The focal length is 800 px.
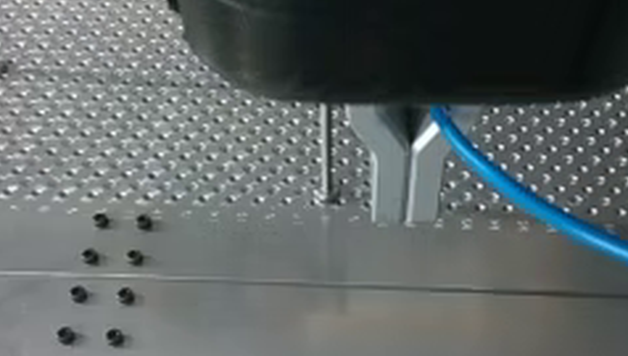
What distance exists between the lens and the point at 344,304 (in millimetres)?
526

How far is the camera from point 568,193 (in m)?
0.581

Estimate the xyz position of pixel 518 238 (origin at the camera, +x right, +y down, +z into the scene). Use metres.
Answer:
(0.143, 0.042, 0.557)

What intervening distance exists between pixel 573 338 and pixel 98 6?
1.630 feet

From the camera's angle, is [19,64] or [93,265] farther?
[19,64]

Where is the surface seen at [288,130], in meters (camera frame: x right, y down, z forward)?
(-0.020, -0.037, 0.629)

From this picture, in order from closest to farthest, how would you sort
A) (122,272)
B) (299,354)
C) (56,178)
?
(299,354)
(122,272)
(56,178)

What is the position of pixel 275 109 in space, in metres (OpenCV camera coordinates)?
(-0.031, -0.055, 0.643)

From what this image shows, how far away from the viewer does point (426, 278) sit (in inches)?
21.20

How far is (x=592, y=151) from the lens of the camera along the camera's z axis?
60.8 cm

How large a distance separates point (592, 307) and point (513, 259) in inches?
2.34

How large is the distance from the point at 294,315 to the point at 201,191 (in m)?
0.126

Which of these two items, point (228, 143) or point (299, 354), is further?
point (228, 143)

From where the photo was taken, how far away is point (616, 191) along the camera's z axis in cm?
58.4

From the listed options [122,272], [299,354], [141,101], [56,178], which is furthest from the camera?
[141,101]

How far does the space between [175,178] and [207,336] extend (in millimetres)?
136

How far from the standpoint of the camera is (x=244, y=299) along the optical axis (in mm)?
529

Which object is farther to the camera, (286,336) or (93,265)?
(93,265)

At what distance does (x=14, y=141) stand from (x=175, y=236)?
0.528 feet

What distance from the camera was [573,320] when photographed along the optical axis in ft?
1.688

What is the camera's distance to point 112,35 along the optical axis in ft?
2.317

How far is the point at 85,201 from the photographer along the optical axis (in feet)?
1.919

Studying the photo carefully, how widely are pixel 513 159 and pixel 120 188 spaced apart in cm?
29.4
